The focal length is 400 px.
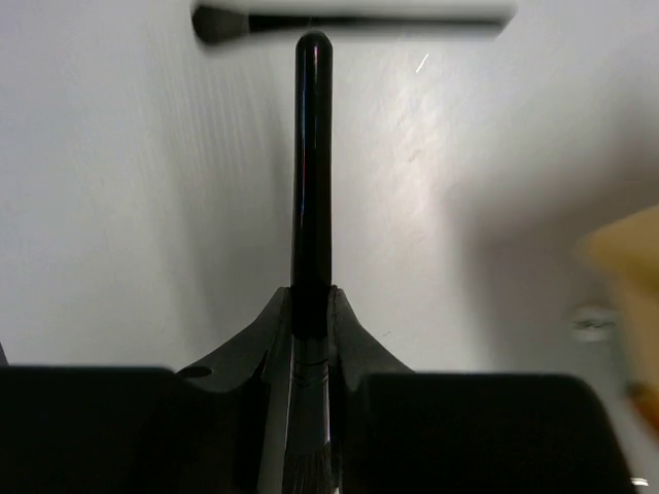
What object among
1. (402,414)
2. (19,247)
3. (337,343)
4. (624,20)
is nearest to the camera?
(402,414)

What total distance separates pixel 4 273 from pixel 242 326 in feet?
0.51

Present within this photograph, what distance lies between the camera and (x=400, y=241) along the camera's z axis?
241 millimetres

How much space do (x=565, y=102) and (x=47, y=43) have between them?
11.27 inches

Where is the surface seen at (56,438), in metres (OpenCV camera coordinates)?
(-0.021, 0.014, 0.030)

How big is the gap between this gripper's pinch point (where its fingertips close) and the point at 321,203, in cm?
3.9

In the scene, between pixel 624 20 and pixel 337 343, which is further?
pixel 624 20

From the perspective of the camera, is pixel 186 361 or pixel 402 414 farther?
pixel 186 361

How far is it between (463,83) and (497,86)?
1.9cm

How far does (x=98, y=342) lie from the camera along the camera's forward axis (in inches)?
10.42

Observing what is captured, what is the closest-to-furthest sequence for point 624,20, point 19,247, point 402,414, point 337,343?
1. point 402,414
2. point 337,343
3. point 624,20
4. point 19,247

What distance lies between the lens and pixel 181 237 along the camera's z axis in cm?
24.5

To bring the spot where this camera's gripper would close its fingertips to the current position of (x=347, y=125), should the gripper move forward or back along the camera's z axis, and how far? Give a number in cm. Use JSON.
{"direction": "forward", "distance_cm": 7.6}

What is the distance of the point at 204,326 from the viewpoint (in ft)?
0.85

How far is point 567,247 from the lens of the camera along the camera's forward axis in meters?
0.24

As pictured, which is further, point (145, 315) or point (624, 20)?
point (145, 315)

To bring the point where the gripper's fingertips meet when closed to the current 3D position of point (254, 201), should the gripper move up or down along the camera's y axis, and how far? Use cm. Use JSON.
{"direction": "up", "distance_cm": 4.7}

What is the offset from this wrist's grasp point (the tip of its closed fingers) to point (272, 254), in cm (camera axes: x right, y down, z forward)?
(-2.9, -1.6, 9.6)

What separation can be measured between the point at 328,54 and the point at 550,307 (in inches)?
8.24

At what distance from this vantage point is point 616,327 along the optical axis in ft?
0.81

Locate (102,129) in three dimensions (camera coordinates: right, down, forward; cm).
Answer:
(-13.1, -7.2, 23.0)

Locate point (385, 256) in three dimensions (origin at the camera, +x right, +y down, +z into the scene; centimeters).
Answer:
(3.4, 0.2, 24.3)

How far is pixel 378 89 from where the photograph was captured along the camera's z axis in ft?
0.72

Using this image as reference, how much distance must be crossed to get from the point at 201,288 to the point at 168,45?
14.0cm

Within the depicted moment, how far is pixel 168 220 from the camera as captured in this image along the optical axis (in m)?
0.24

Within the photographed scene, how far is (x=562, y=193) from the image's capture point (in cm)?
23.1
